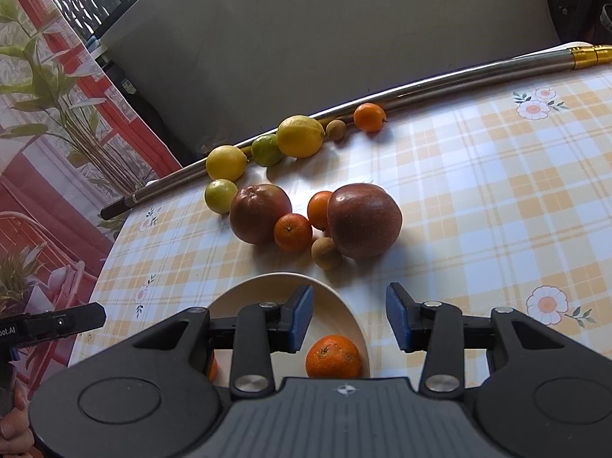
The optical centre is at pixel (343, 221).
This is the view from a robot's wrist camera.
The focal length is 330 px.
Provide the 3D position vector of the lemon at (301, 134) in the camera's frame, axes x right, y up, z forward, in metres.

(-0.056, 0.095, 0.396)

